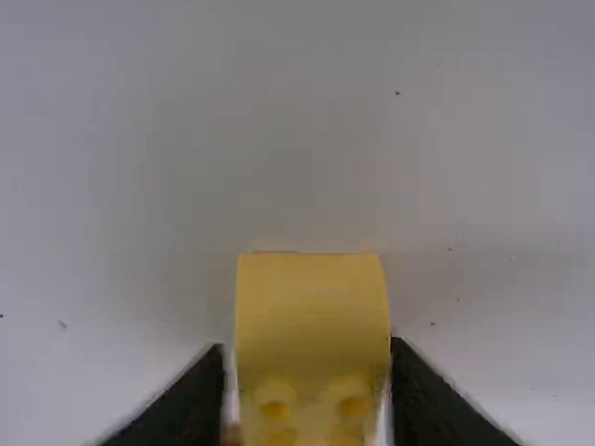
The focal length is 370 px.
is the yellow block @ column 313, row 308 further away than 2 inches from cam
Return a boolean. -> true
How much larger is the depth of the surface at column 398, row 235 than that of the surface at column 528, row 25? -> approx. 1.0 inches
Please verify whether the lens is less than 1 inch from the surface at column 353, row 424. Return a boolean. -> false
